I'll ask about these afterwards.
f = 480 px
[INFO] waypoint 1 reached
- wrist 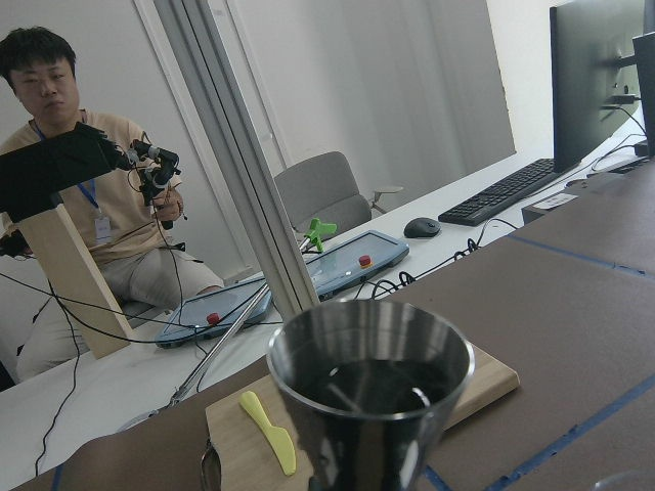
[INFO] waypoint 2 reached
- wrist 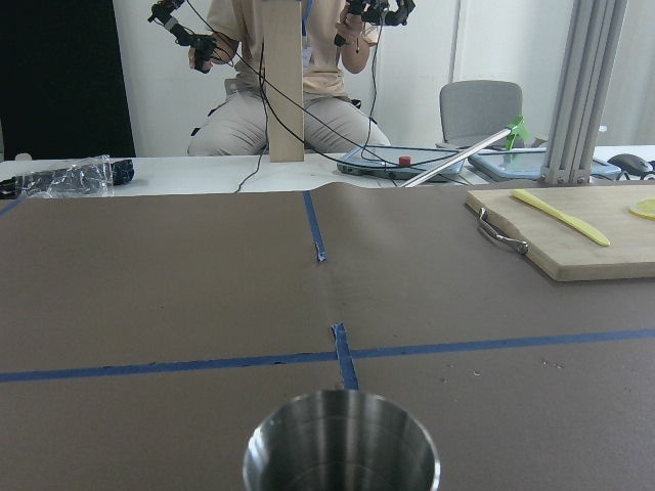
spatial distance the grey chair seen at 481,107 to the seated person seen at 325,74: 918 mm
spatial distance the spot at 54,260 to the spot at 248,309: 233 mm
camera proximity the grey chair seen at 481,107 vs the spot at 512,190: the spot at 512,190
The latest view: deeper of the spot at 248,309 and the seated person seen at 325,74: the seated person seen at 325,74
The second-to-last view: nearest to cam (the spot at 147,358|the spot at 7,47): the spot at 147,358
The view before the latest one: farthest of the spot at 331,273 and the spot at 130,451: the spot at 331,273
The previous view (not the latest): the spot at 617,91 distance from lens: 1067 mm
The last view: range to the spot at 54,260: 487 mm
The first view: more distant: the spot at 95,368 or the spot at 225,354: the spot at 95,368
